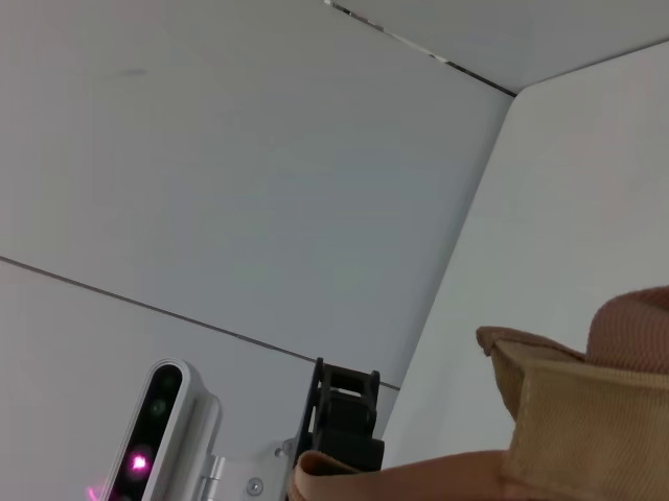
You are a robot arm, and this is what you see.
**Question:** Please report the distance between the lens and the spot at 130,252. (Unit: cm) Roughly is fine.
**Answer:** 71cm

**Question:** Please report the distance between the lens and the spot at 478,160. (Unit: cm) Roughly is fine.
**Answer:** 81cm

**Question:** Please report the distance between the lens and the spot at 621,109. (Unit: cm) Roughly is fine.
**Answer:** 58cm

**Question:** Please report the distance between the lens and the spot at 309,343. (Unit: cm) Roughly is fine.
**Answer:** 77cm

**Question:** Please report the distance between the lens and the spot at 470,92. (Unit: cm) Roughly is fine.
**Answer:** 80cm

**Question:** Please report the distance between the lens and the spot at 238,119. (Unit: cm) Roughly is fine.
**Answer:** 73cm

